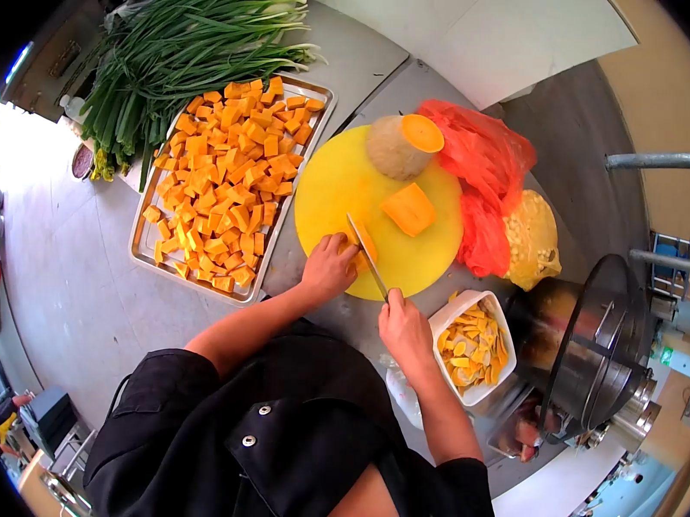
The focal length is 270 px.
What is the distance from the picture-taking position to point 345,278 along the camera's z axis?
1.664ft

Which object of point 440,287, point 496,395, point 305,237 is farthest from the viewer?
point 496,395

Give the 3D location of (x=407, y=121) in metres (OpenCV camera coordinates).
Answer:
(0.123, -0.283, 0.479)

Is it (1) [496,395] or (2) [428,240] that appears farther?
(1) [496,395]

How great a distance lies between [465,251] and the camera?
644mm

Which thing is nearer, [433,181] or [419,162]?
[419,162]

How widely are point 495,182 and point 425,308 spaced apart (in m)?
0.380

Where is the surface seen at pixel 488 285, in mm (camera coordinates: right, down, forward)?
(434, 76, 718)

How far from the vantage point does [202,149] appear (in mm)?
498

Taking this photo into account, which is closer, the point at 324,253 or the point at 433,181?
the point at 324,253

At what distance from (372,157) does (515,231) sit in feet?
1.476

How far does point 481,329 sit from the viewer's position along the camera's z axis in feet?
1.897

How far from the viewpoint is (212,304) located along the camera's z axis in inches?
50.98

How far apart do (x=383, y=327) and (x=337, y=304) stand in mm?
226

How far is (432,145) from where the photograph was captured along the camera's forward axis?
0.474 m

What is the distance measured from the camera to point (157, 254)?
1.761ft

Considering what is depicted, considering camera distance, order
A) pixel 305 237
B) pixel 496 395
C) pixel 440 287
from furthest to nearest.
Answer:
pixel 496 395 > pixel 440 287 > pixel 305 237

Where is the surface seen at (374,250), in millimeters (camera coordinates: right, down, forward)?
(65, -19, 581)

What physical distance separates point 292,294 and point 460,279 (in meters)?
0.468

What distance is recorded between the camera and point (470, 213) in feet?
1.911

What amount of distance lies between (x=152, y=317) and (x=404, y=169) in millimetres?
1510

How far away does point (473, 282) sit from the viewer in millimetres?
696

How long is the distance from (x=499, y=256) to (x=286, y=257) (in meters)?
0.499
